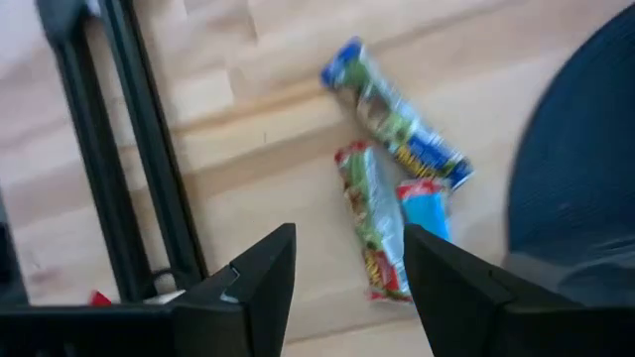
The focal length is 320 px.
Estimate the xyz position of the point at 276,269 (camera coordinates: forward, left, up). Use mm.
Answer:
(76, 10, -21)

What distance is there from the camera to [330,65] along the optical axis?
24.5 cm

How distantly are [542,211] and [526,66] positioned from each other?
0.359 ft

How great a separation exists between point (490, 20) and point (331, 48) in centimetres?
12.3

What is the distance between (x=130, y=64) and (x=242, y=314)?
0.285 metres

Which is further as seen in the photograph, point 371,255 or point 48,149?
point 48,149

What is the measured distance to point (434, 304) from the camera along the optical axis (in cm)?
8.2

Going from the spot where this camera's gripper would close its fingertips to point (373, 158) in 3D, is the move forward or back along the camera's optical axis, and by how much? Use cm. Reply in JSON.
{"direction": "forward", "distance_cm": 13.3}

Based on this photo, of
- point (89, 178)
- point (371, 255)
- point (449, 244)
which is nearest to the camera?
point (449, 244)

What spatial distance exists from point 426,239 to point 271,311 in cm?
4.7

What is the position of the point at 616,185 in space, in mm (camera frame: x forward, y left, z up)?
(229, -214, -3)

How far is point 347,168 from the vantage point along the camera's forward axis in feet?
0.790

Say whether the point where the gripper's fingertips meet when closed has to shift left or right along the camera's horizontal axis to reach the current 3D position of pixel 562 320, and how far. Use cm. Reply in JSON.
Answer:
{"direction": "right", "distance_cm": 2.4}

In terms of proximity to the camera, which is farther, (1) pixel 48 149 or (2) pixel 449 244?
(1) pixel 48 149

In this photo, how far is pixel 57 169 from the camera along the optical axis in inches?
11.38

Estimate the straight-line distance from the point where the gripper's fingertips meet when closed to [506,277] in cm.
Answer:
5.1

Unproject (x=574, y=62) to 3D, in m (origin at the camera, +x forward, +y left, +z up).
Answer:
(0.233, -0.187, 0.087)

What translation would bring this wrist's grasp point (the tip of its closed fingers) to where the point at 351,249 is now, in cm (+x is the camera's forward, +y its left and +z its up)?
(14.8, -1.5, -3.5)

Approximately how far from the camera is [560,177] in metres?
0.236

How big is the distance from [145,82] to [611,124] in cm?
36.1

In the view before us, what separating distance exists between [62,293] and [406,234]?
0.333 m

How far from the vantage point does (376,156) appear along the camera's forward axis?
252 mm

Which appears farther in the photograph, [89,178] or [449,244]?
[89,178]

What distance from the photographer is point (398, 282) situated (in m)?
0.225

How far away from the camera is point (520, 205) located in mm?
240

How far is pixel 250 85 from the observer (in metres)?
0.269

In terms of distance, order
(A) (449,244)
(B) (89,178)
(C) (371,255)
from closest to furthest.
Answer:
(A) (449,244), (C) (371,255), (B) (89,178)
